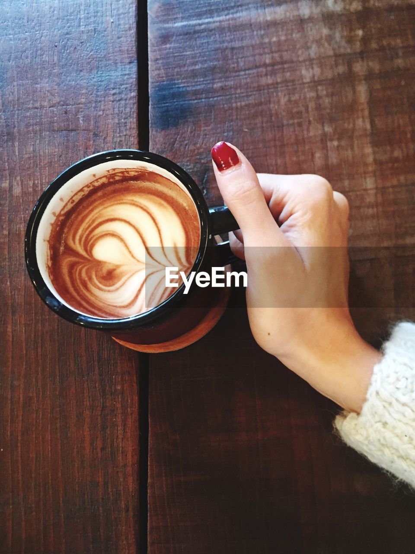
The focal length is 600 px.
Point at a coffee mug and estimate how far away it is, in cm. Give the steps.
Position in the image: (179, 304)
Endpoints: (51, 183), (212, 326)
Span in pixels = sqrt((212 - 51)**2 + (326 - 183)**2) = 215 px
Real span ~ 9.9 cm
Depth = focal length * real span / span in pixels = 600 * 9.9 / 215 = 27.6 cm
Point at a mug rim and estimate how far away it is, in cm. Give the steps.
Position in the image: (54, 190)
Endpoints: (55, 313), (172, 162)
Span in pixels = sqrt((172 - 55)**2 + (313 - 162)**2) = 191 px
Real span ~ 8.4 cm
Depth = focal length * real span / span in pixels = 600 * 8.4 / 191 = 26.4 cm
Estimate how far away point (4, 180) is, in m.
0.348
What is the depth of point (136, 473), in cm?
31.7
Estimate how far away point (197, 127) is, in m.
0.344
